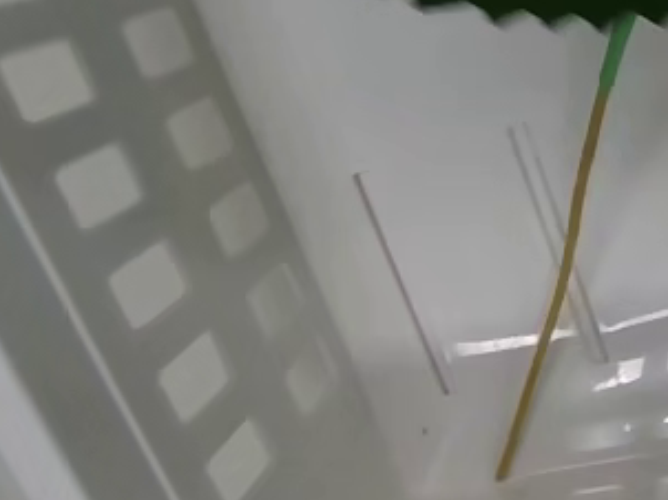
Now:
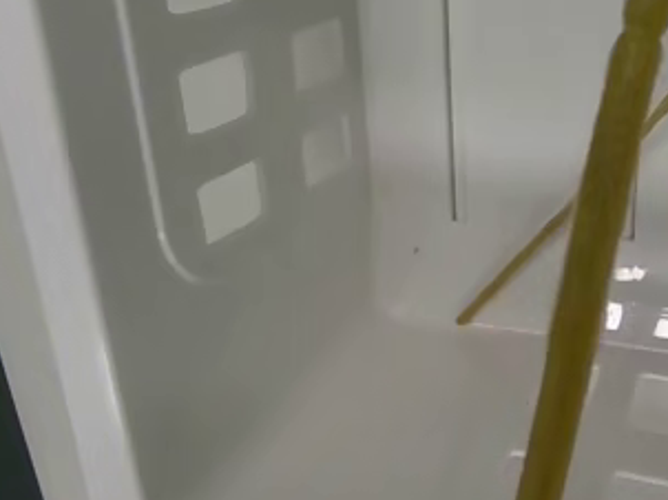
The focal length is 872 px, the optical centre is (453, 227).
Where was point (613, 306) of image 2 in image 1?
[620, 421]
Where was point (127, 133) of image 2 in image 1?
[128, 447]
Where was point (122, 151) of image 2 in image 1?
[129, 464]
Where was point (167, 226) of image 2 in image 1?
out of view
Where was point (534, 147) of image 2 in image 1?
[491, 310]
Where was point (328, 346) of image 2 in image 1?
out of view
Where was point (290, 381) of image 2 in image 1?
out of view
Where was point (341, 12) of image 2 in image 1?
[285, 253]
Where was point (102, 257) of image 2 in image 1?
out of view
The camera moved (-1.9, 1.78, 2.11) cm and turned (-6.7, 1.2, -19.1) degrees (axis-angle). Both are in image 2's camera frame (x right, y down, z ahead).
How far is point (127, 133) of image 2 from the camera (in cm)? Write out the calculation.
In image 1: (128, 447)
Lens distortion: small
Corrected for the turn = (128, 447) rotated by (6.7, -1.2, 19.1) degrees = (75, 225)
Disparity in y = 225 - 133 = 92 px
Pixels from centre = 225 - 227 = -2 px
Depth = (focal length × move down - pixels from centre × move ahead) / disparity = (872 × 1.78 - (-2) × 2.11) / 92 = (1552.16 - (-4.22)) / 92 = 1556.38 / 92 = 16.9 cm
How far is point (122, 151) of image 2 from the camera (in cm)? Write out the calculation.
In image 1: (129, 464)
Lens distortion: small
Corrected for the turn = (129, 464) rotated by (6.7, -1.2, 19.1) degrees = (71, 241)
Disparity in y = 241 - 151 = 90 px
Pixels from centre = 241 - 227 = 14 px
Depth = (focal length × move down - pixels from centre × move ahead) / disparity = (872 × 1.78 - 14 × 2.11) / 90 = (1552.16 - 29.54) / 90 = 1522.62 / 90 = 16.9 cm
